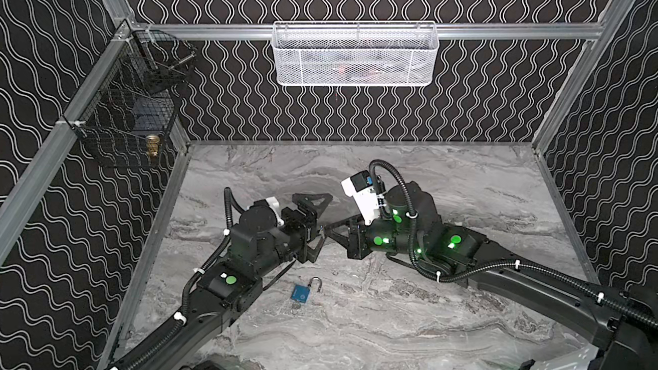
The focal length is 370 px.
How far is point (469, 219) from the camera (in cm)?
104.5
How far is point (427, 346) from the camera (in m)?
0.838
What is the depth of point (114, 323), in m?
0.912
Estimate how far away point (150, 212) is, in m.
1.072
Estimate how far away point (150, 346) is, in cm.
46.9
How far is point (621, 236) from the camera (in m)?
0.882
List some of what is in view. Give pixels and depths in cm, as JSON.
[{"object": "blue padlock", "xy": [300, 294], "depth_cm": 90.2}, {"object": "black wire basket", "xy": [127, 120], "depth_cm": 94.5}, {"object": "white wire basket", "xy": [400, 57], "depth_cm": 95.8}]
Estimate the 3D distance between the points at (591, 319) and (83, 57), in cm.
101.3
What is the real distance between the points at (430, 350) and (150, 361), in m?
0.594
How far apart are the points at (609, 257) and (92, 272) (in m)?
1.213
